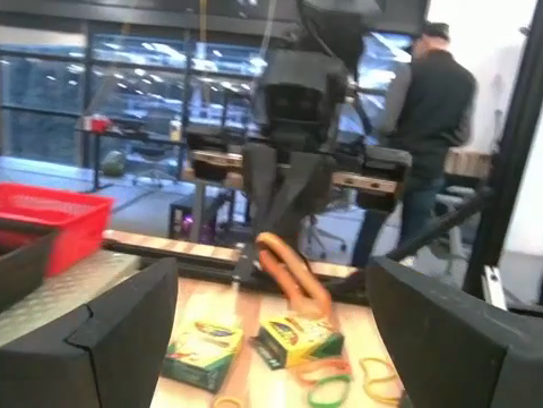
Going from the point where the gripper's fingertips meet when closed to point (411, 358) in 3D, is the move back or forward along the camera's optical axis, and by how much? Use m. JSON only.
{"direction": "back", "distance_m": 0.023}

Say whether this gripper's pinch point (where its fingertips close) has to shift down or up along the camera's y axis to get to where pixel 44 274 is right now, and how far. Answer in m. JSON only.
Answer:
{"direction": "down", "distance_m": 0.041}

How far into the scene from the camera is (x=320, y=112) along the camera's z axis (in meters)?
0.29

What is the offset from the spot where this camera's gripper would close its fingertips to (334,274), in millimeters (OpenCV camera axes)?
(127, 127, 664)

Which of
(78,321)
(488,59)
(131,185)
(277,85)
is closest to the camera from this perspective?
(78,321)

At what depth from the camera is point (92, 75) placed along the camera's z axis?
4.29m

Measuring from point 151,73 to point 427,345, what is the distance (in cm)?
467.5

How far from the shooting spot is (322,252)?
3386 mm

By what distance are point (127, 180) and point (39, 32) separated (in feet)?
6.77

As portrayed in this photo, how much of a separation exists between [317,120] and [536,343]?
0.25 metres

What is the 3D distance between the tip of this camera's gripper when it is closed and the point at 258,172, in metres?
0.18

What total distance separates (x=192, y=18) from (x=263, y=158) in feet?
14.40

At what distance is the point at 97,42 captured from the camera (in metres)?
4.22

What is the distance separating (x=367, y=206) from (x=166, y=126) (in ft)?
14.01

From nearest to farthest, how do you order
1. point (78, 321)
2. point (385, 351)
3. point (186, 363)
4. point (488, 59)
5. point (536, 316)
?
point (78, 321) → point (186, 363) → point (385, 351) → point (536, 316) → point (488, 59)

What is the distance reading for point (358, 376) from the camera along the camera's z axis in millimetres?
470

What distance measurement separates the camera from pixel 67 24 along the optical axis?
4.19m

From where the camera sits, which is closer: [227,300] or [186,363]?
[186,363]

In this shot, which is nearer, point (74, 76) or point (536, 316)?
point (536, 316)

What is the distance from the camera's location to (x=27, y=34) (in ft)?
13.85

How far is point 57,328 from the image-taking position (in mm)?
61

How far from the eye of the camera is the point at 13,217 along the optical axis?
0.30 metres

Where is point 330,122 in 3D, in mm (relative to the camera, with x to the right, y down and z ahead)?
(48, -66, 306)

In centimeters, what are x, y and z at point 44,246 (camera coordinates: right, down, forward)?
(-18.5, 3.4, 28.3)

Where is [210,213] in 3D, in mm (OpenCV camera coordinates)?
(-388, 61, 2314)

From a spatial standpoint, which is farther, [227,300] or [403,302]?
[227,300]

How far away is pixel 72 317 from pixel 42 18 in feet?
17.75
